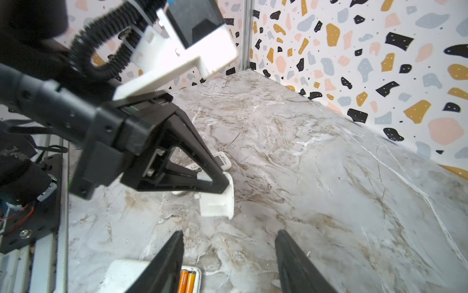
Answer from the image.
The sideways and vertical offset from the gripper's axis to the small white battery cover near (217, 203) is 0.01 m left and 0.03 m down.
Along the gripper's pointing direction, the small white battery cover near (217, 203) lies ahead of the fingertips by 0.06 m.
